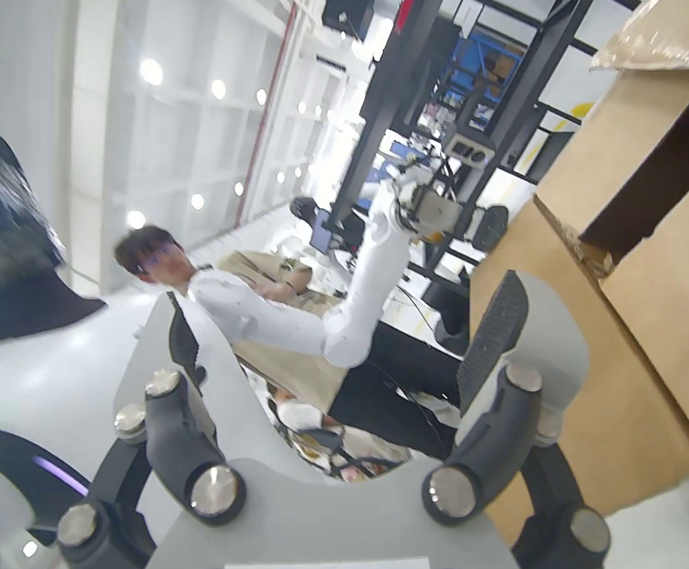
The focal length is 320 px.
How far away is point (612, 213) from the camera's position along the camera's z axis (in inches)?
8.29

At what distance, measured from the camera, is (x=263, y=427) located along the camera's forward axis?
466mm

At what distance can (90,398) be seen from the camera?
316 millimetres

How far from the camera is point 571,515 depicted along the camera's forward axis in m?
0.070

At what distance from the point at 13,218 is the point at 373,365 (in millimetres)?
837

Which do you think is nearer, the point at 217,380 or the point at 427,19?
the point at 217,380

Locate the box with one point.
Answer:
[663, 307]

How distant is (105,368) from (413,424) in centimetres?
81.5

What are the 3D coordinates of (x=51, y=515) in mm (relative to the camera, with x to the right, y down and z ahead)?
(-286, 227, 303)

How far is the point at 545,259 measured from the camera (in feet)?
0.851

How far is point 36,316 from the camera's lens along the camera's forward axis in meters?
0.365

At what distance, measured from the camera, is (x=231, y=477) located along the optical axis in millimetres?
63

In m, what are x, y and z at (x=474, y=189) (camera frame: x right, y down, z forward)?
(0.330, -0.228, 0.801)

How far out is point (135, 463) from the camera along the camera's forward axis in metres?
0.078

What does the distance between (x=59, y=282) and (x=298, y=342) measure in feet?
1.308

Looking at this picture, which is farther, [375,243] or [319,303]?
[319,303]

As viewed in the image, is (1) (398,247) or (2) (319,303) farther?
(2) (319,303)

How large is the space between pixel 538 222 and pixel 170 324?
12.39 inches
